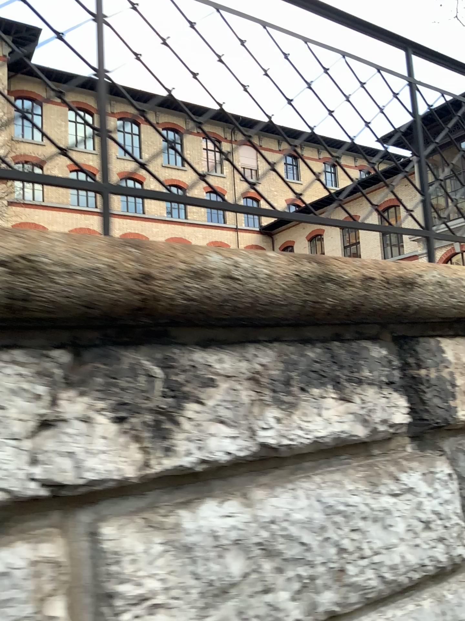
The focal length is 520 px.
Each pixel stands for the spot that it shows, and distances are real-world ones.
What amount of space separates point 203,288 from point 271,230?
1.53 feet

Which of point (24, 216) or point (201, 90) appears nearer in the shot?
point (24, 216)

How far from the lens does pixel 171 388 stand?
50.6 inches

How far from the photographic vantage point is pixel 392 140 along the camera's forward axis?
201 cm

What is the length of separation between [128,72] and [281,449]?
45.0 inches

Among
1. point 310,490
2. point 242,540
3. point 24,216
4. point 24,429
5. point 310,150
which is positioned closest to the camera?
point 24,429

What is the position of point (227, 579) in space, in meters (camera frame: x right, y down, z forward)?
(-0.01, 0.68, 1.27)

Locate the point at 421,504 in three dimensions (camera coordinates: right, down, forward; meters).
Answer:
(0.61, 0.64, 1.65)

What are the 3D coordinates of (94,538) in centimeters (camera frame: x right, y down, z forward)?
(-31, 53, 117)

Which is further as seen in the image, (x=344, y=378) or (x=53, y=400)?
(x=344, y=378)

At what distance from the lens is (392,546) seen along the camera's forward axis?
156cm

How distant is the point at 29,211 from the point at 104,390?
1.52ft

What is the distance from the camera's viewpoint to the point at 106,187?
137 centimetres

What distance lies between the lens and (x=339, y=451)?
165 cm

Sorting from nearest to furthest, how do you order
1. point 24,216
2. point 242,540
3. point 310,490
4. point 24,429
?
point 24,429
point 24,216
point 242,540
point 310,490

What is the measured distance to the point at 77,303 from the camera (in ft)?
3.69

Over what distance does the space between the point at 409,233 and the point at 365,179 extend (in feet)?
0.92

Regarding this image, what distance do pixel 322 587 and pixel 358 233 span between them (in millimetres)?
1128

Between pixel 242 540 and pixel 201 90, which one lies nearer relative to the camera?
pixel 242 540

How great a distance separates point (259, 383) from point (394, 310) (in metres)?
0.62

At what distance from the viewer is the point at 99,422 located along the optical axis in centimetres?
117

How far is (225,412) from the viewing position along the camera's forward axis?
4.41 ft

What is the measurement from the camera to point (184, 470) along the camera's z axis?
4.38 ft
